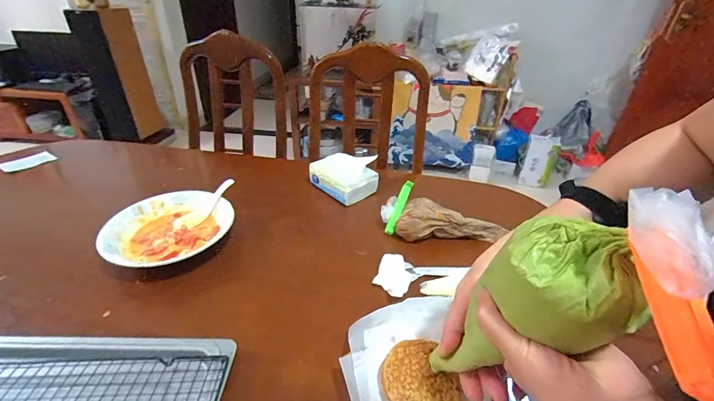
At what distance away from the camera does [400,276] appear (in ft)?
1.75

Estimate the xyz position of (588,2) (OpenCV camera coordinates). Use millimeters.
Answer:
(1300, -1113, 1899)

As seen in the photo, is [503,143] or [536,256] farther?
[503,143]

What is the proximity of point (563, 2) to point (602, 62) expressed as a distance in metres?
0.47

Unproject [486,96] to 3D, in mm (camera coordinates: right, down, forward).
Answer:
(775, -621, 2024)

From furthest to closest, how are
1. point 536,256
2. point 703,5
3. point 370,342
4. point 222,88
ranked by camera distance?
point 703,5, point 222,88, point 370,342, point 536,256

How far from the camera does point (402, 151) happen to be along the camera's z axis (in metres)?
2.21

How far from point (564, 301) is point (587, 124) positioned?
2445 millimetres

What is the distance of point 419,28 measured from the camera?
83.27 inches

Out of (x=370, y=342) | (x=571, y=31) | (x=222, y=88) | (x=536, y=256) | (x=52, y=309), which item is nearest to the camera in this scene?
(x=536, y=256)

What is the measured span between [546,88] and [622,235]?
234.1 centimetres

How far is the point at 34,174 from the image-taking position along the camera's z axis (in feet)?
2.65

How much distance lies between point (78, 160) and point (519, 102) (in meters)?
2.20

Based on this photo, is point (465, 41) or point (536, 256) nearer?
point (536, 256)

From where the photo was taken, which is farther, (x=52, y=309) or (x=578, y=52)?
(x=578, y=52)

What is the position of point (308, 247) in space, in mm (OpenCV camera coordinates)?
(-89, 86, 617)

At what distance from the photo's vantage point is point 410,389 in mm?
323

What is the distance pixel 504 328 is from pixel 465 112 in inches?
80.89

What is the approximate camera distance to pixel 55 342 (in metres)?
0.42

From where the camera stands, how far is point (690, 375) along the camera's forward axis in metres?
0.14

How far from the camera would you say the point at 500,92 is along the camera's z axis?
6.687 ft

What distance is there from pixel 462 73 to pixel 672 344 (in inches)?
84.78

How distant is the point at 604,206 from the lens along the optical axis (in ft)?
1.06
